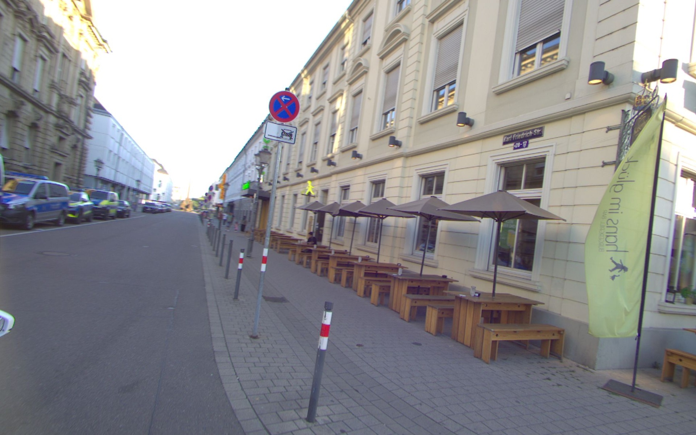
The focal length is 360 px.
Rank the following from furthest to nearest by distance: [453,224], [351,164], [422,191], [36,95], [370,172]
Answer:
[36,95] → [351,164] → [370,172] → [422,191] → [453,224]

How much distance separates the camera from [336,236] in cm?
1572

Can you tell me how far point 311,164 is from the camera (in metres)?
20.3

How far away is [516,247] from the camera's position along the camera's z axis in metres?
7.14

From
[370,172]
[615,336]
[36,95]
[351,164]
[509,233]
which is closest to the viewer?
[615,336]

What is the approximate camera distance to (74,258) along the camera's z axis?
834 cm

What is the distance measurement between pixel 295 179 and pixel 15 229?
13782 mm

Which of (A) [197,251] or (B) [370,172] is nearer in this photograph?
(B) [370,172]

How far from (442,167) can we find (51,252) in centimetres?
989

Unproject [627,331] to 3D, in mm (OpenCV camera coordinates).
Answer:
(3442, 1238, 4425)

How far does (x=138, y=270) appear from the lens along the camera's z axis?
814 centimetres

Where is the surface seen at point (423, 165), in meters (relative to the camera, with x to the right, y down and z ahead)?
(2.11, -1.69, 10.14)

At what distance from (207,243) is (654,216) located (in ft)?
59.4

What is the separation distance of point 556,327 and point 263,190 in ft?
103

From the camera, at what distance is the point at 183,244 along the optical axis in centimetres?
1622

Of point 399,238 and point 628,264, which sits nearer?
point 628,264

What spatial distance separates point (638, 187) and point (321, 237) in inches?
590

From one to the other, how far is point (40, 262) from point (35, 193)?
26.4ft

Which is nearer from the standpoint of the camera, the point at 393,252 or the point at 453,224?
the point at 453,224

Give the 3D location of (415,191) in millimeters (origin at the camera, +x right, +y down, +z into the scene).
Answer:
(1929, -1003, 10372)

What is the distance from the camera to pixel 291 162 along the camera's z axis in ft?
80.9

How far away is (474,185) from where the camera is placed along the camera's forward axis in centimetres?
813

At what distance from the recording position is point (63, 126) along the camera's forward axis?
1192 inches
